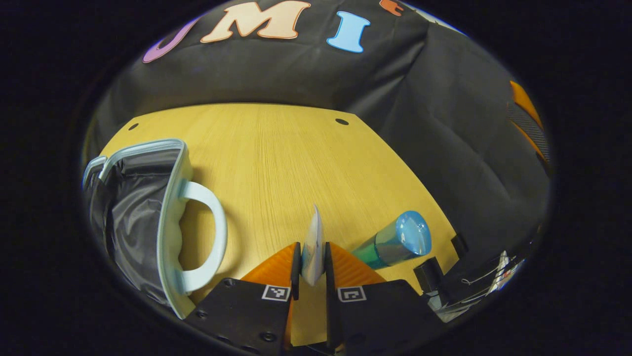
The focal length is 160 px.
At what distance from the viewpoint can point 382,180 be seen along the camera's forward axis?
1.092 ft

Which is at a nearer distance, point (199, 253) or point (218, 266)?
point (218, 266)

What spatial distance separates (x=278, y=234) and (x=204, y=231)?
0.101 metres

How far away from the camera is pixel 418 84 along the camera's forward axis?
1.572 feet

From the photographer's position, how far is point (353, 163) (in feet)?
1.148

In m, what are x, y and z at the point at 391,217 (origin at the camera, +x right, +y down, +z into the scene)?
(0.139, 0.074, 0.259)

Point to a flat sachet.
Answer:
(313, 247)

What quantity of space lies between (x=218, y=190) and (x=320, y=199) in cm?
16.4

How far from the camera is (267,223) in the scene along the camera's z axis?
0.196m

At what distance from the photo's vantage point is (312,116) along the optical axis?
0.511 meters

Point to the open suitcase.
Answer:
[143,217]

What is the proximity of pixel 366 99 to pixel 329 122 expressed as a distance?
0.280 metres

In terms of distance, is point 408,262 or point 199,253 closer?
point 199,253

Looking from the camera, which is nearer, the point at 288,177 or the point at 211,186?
the point at 211,186

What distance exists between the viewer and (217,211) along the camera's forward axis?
13.5 cm

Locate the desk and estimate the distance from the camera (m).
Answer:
(276,158), 0.298 m

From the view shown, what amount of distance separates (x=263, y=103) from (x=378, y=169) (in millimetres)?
493

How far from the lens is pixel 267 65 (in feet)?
1.230

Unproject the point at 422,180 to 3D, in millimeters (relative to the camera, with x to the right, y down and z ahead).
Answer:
(554, -6, 680)

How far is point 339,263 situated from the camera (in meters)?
0.103

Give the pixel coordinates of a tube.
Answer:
(395, 242)
